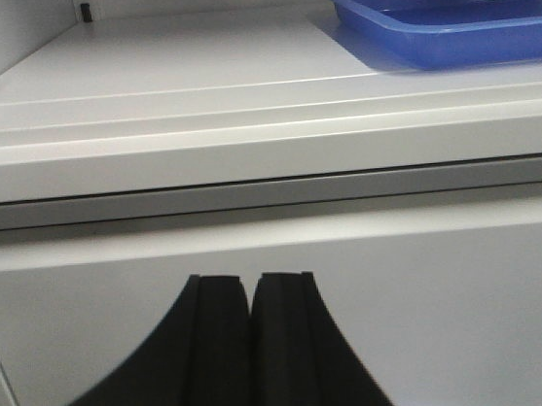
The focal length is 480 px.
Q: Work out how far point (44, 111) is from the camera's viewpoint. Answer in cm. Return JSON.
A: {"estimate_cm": 31.5}
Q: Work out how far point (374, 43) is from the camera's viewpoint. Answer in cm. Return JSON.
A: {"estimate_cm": 41.9}
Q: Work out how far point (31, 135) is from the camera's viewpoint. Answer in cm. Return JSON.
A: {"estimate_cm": 28.3}
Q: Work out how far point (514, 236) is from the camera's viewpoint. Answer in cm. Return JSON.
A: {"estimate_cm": 31.2}
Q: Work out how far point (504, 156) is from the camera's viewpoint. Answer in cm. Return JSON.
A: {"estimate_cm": 29.1}
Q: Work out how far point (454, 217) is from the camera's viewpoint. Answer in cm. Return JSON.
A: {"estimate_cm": 30.8}
